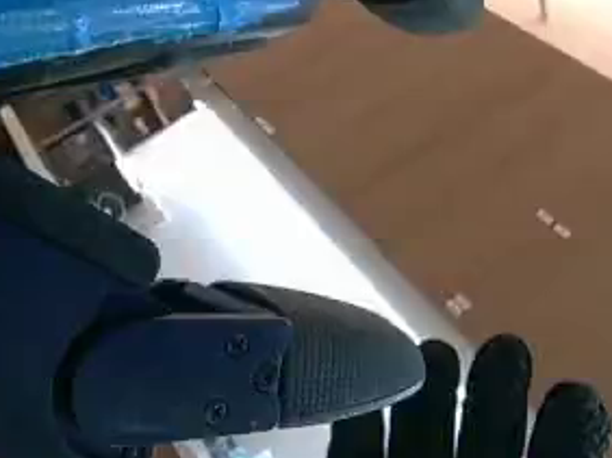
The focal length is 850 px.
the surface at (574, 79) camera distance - 9 feet
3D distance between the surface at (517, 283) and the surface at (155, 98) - 6 feet
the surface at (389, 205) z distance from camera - 8 feet
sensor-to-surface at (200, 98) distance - 11 feet
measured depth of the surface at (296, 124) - 9 feet
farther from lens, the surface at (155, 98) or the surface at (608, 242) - the surface at (155, 98)
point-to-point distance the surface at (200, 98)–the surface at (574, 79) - 4 feet
